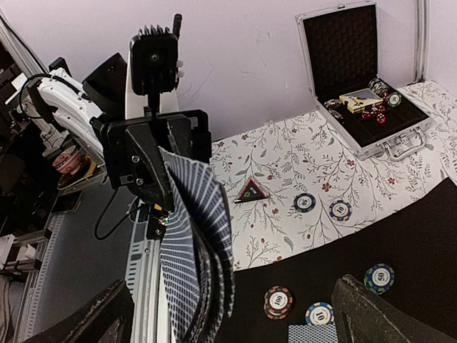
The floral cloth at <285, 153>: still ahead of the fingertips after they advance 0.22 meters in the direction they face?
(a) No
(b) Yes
b
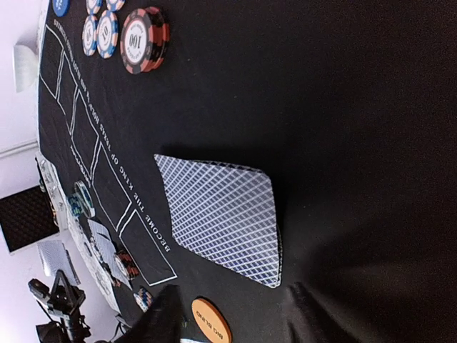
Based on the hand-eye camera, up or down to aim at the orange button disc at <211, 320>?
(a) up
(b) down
b
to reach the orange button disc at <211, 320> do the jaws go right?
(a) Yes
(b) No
b
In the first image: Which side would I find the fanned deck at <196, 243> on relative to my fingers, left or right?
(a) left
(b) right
a
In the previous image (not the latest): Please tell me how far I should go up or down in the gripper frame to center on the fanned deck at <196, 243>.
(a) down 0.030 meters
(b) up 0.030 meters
b
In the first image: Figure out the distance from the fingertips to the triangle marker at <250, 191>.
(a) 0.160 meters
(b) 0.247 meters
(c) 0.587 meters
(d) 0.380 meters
d
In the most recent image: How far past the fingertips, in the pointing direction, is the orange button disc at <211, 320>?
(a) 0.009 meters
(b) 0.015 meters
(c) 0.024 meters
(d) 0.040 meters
d
